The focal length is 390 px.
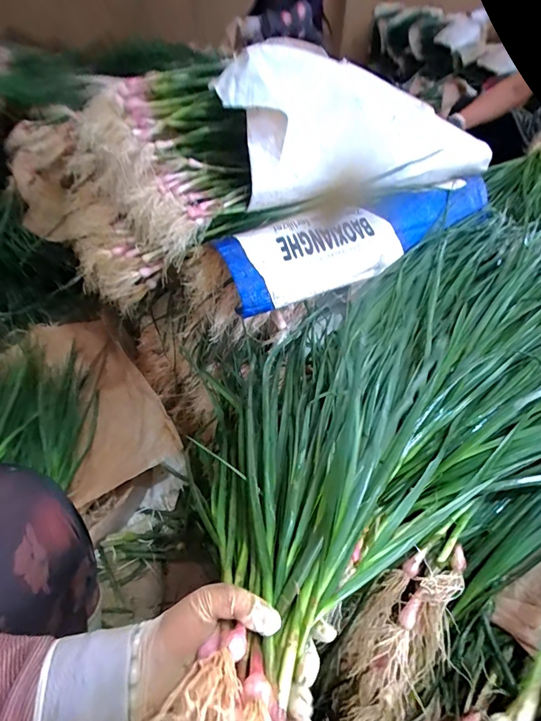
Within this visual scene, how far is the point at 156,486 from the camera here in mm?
749

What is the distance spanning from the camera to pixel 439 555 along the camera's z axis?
15.41 inches

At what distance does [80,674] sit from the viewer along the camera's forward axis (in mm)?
259

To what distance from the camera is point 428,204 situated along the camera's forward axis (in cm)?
67.1

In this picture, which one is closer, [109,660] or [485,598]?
[109,660]

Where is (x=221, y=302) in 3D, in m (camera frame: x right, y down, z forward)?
(-0.073, -0.087, 0.588)

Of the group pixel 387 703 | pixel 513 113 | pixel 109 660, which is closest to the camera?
pixel 109 660

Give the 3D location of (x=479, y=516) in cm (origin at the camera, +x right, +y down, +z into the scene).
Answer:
(22.4, 16.7, 42.2)

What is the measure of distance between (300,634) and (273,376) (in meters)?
0.34

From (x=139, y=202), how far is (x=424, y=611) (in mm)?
603

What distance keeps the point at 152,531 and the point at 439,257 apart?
669 mm

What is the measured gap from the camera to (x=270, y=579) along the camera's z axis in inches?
11.59

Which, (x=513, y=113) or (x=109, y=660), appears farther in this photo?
(x=513, y=113)

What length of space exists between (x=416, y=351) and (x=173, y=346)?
50.9 cm

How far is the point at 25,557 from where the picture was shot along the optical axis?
319 millimetres

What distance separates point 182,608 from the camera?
273 millimetres

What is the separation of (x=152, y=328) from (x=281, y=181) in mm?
476

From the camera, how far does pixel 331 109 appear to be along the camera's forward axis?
55.7 centimetres

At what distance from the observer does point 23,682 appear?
0.25 m

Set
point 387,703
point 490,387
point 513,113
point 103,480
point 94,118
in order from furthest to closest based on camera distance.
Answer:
1. point 513,113
2. point 103,480
3. point 94,118
4. point 490,387
5. point 387,703

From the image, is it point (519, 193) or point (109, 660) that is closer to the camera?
point (109, 660)

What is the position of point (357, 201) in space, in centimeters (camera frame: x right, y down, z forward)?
(13.8, -25.4, 62.6)

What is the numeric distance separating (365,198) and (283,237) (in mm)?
170
